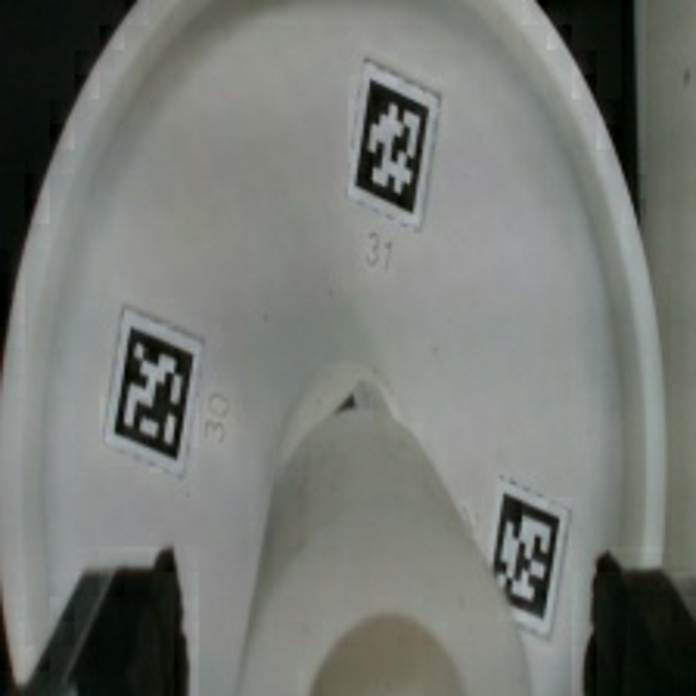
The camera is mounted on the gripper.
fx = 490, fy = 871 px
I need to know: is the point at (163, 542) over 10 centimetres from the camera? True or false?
true

